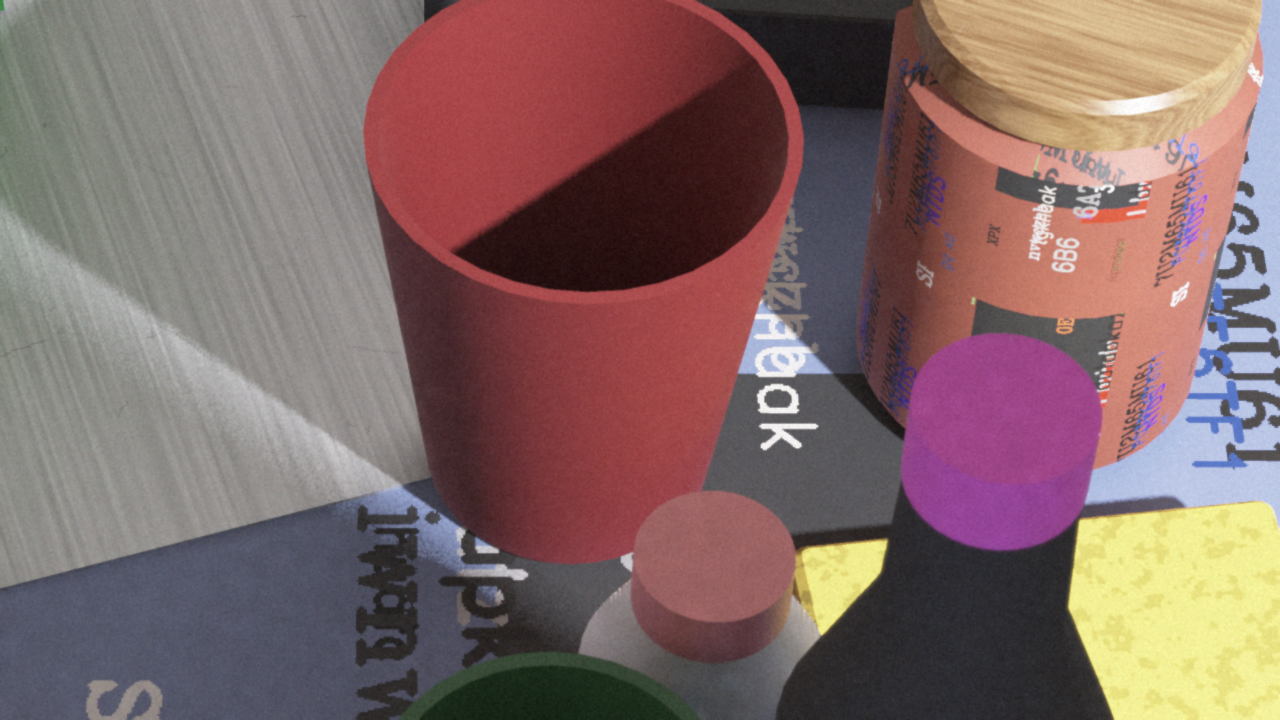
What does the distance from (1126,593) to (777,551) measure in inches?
5.20

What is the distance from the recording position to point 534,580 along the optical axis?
3.041 feet

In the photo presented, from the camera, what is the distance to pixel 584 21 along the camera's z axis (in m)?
0.899

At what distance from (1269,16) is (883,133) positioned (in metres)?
0.170

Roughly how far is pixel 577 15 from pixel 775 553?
0.518 feet

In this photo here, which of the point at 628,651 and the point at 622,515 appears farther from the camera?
the point at 622,515

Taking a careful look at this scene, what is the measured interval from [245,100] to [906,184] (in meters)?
0.187

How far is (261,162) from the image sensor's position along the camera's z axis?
3.272 ft

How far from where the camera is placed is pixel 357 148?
100.1cm

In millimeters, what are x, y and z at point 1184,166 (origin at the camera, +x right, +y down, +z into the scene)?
(111, -39, 871)

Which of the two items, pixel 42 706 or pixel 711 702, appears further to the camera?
pixel 42 706

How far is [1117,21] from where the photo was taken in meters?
0.869

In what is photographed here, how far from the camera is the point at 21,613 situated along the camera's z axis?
916 millimetres

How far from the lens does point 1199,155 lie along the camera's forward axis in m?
0.873

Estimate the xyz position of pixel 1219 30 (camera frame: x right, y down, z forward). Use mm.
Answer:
(118, -67, 869)

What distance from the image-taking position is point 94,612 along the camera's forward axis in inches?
36.08

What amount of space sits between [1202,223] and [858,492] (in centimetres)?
10.4

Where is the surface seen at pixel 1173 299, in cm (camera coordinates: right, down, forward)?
(11.3, -1.3, 90.8)

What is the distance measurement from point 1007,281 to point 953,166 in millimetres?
31

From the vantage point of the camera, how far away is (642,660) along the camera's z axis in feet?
2.613
